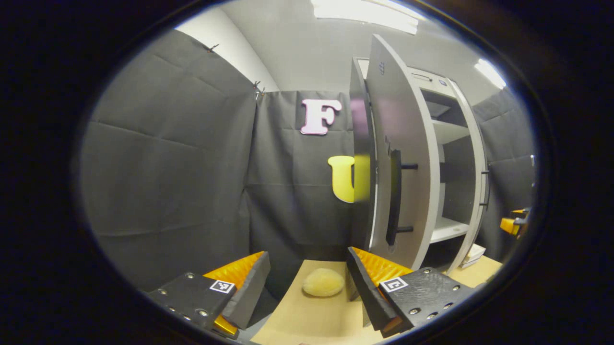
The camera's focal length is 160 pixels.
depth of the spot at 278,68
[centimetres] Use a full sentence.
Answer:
The distance between the lens and the spot at 278,68 is 193.0 cm.
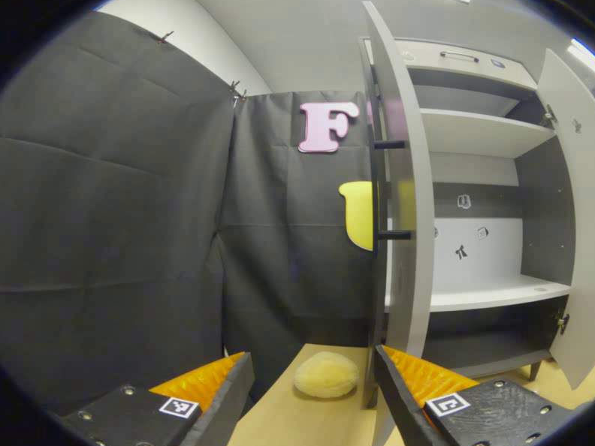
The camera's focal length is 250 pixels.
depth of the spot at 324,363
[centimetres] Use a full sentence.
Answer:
The distance between the lens and the spot at 324,363 is 57.3 cm.
